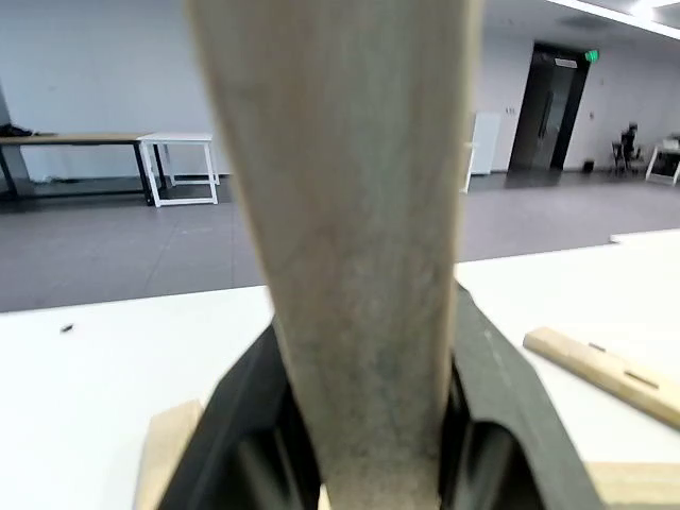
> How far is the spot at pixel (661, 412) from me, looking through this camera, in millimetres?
~271 mm
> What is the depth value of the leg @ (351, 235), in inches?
~1.8 in
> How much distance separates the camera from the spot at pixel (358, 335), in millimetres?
~52 mm
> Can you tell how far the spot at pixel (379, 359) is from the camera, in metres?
~0.053 m
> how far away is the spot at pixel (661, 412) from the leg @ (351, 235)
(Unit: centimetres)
~37.1 cm
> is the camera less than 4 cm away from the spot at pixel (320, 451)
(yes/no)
no
